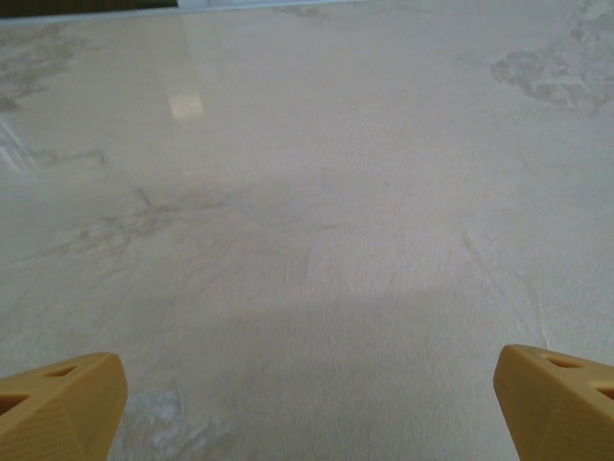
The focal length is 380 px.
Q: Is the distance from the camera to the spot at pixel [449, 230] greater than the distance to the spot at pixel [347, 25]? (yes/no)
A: No.
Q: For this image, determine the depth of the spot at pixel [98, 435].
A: About 8.4 cm.
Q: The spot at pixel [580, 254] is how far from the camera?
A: About 18.3 cm.
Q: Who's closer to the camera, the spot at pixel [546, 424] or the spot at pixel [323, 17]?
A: The spot at pixel [546, 424].
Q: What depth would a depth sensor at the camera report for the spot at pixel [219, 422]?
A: About 13.9 cm.
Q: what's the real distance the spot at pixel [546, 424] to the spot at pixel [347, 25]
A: About 34.2 cm.
